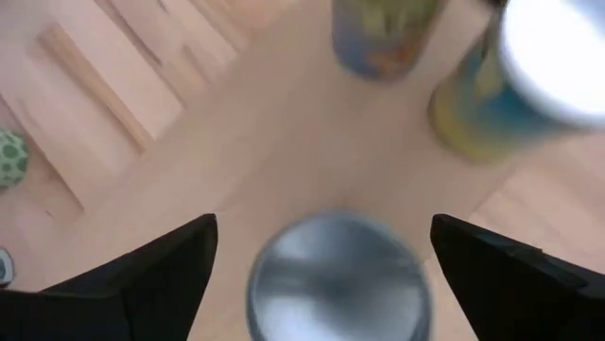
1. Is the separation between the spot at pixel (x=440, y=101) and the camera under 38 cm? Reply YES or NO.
YES.
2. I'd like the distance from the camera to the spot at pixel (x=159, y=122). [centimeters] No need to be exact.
Around 29 cm.
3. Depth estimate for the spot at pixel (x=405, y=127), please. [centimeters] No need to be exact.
Around 21 cm.
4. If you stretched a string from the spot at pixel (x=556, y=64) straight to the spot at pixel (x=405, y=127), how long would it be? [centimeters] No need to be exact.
Around 10 cm.
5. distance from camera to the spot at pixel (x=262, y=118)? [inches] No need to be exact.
Around 9 in.
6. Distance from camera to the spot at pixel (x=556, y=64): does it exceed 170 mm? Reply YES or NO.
NO.
